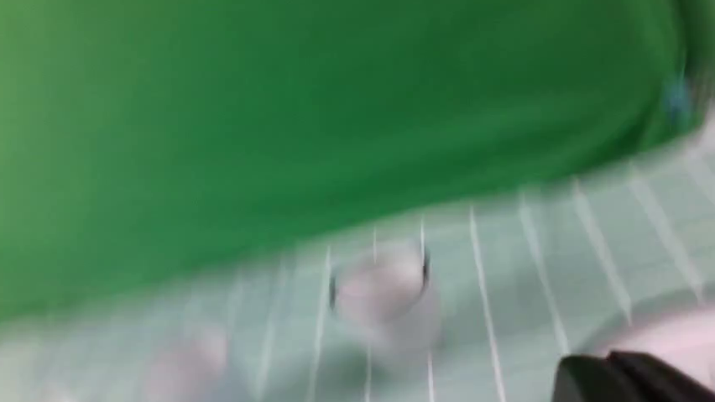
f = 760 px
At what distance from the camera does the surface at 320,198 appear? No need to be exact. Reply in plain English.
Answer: I'd estimate 29 in.
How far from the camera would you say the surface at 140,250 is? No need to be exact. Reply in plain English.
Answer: It's roughly 31 in from the lens.
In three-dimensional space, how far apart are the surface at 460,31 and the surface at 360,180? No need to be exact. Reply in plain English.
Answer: Somewhere around 7 in.
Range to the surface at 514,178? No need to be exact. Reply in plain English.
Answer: It's roughly 28 in from the lens.
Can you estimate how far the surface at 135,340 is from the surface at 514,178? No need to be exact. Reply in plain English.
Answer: Around 16 in.
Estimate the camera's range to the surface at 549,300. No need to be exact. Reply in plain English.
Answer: It's 22 in away.
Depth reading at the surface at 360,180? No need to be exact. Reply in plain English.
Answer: The camera is 29 in from the surface at 360,180.
